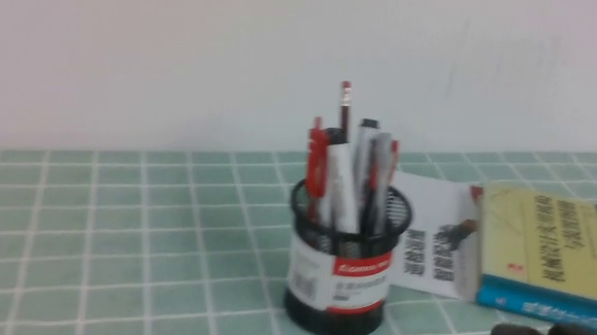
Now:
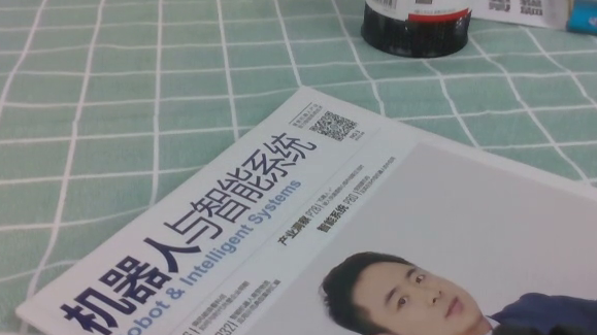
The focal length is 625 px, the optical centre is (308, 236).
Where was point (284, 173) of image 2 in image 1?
out of view
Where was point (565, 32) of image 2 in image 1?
[474, 305]
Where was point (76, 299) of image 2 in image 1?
out of view
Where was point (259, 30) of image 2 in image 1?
[185, 297]
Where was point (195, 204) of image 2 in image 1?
out of view
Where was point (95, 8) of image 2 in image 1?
[20, 264]
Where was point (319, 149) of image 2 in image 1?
out of view
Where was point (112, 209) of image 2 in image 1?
out of view
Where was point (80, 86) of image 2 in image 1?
out of view
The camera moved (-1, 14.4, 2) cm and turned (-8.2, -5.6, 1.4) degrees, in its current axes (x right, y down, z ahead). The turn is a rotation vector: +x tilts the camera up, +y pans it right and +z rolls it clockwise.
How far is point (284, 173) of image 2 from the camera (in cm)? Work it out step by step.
Match in image 1: out of view, so can't triangulate
Depth ≈ 33.2 cm
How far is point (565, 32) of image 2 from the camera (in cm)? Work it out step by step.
Match in image 1: (474, 305)
Lens distortion: small
Corrected for the turn = (474, 305) rotated by (8.2, 5.6, -1.4) degrees = (541, 211)
Parallax in y = 211 − 32 = 179 px
Pixels from centre = 211 − 236 = -25 px
Depth = (focal length × move down − pixels from centre × move ahead) / parallax = (625 × 14.4 − (-25) × 2) / 179 = (9000 − (-50)) / 179 = 9050 / 179 = 50.6 cm
